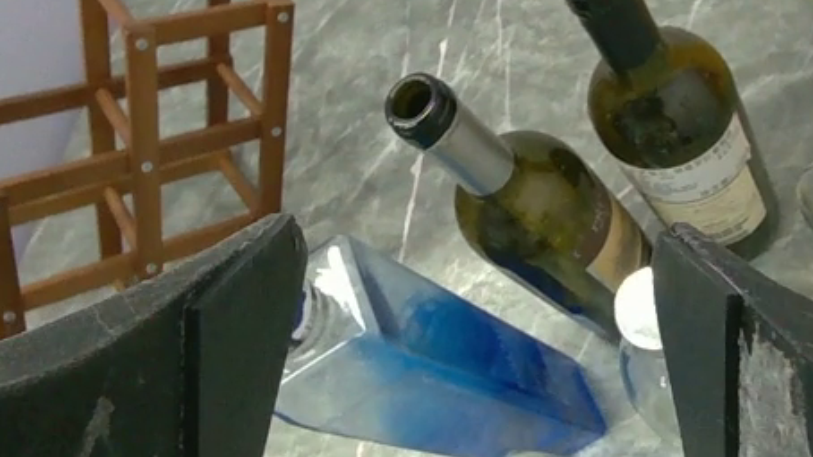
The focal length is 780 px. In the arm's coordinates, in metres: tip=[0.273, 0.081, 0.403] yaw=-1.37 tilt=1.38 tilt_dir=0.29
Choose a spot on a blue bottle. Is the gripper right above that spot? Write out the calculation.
Blue bottle: pixel (412, 373)
Going straight down, the gripper lands at: (768, 454)
Gap right in the picture ≈ -0.112 m
Gap up in the picture ≈ 0.014 m
Picture right, in the arm's axes = (cos(yaw), sin(yaw)) = (cos(-1.37), sin(-1.37)) = (0.199, -0.980)
Picture up, in the arm's axes = (-sin(yaw), cos(yaw)) = (0.980, 0.199)
Move = gap right · picture right + gap up · picture up = -0.112 · (0.199, -0.980) + 0.014 · (0.980, 0.199) = (-0.009, 0.113) m
New position = tip + move = (0.273, 0.081) + (-0.009, 0.113) = (0.264, 0.194) m
Distance to move = √((-0.009)² + 0.113²) = 0.113 m
Lined up (within 0.02 m)? 0.113 ≥ 0.02, so no
